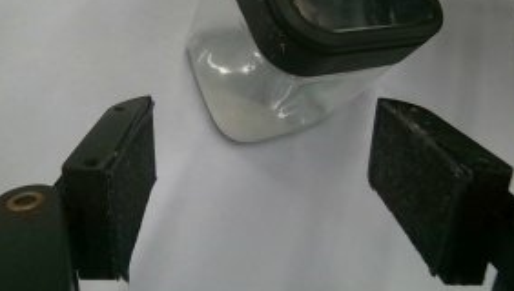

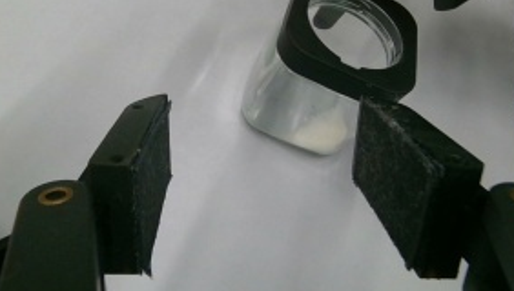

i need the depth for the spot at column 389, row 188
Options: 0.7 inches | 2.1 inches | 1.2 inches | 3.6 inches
3.6 inches
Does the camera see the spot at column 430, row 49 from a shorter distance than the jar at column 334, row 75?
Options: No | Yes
No
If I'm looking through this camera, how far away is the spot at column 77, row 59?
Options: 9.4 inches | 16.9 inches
9.4 inches
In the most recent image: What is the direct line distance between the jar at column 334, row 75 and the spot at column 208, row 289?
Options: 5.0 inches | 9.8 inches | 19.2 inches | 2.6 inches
5.0 inches
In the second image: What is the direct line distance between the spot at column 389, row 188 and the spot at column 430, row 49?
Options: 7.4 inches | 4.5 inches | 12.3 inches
12.3 inches
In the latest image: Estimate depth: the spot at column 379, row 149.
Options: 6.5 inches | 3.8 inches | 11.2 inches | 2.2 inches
3.8 inches
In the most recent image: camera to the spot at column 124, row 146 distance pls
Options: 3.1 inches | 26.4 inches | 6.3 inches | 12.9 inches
3.1 inches
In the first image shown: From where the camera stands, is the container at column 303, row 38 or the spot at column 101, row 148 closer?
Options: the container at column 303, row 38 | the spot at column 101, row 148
the spot at column 101, row 148
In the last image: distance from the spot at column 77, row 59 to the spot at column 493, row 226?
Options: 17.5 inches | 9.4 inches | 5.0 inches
9.4 inches
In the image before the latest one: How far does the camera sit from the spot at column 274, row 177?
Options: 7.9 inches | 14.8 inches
7.9 inches
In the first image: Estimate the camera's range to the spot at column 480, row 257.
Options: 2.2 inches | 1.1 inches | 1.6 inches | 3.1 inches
3.1 inches
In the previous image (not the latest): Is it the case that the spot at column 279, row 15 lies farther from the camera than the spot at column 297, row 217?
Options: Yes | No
No
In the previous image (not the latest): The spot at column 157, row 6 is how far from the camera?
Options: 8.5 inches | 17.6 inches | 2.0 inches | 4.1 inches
8.5 inches
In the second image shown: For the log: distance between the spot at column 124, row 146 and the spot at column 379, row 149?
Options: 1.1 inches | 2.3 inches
2.3 inches
